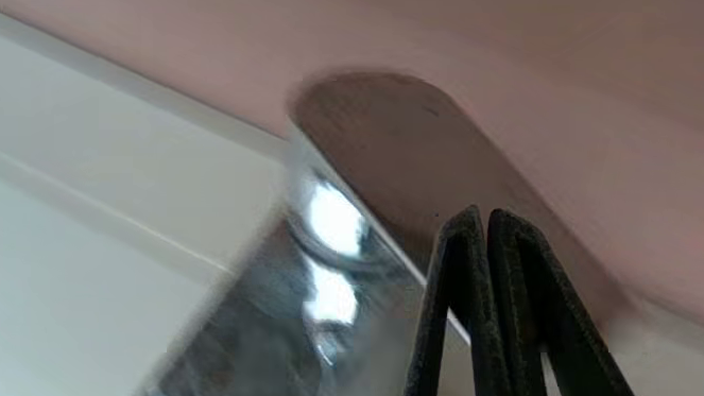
the spot at pixel column 413, row 183 depth from viewpoint - 13cm
the spot at pixel column 110, row 99 z-depth - 31cm
the spot at pixel column 690, row 102 distance from lens - 18cm
3D dist the spot at pixel column 110, row 99 to the spot at pixel column 388, row 204 - 22cm
the spot at pixel column 388, row 204 z-depth - 13cm
